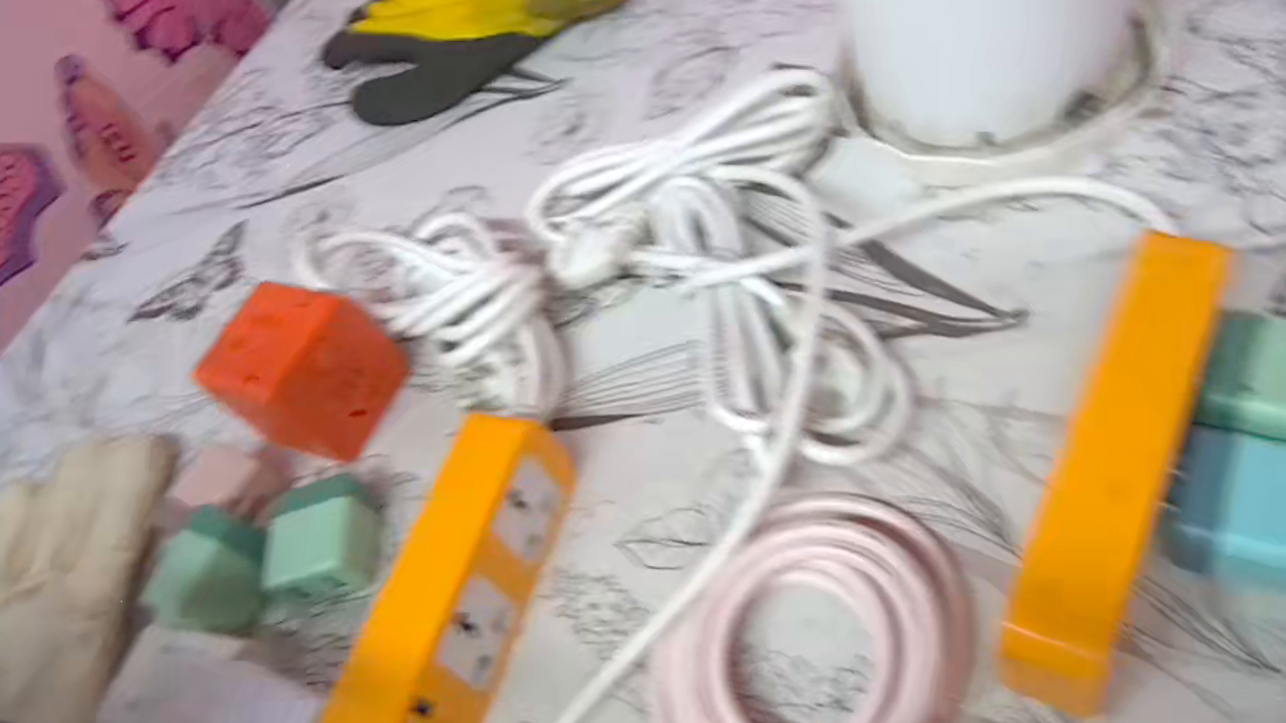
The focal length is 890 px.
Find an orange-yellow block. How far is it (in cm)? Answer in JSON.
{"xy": [1133, 414], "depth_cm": 28.3}
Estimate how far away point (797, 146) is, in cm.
45.6
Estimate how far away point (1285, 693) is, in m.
0.275
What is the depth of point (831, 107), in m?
0.451
